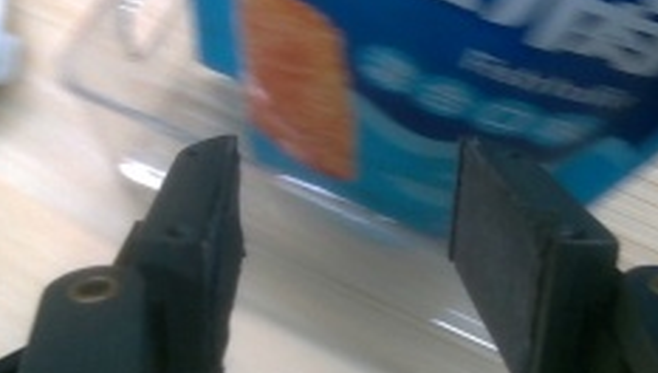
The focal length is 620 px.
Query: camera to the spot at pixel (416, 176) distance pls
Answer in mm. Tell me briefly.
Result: From where the picture was taken, the spot at pixel (416, 176) is about 193 mm away.
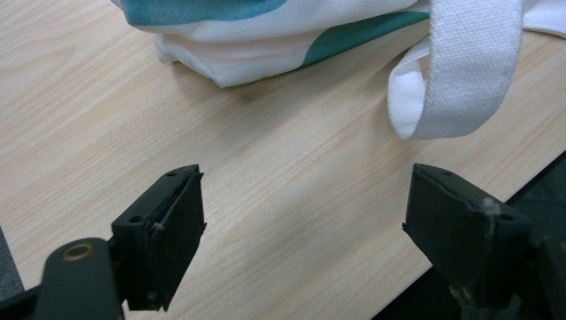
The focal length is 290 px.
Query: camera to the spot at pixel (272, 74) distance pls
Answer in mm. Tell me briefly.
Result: From where the picture was taken, the spot at pixel (272, 74) is about 164 mm away.
